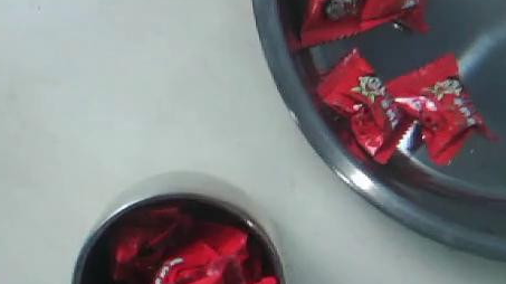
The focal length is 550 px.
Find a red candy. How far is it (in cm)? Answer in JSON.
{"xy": [430, 94], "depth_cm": 22.2}
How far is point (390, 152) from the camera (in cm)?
22.5
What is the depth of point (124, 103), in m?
0.241
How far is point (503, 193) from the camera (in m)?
0.236
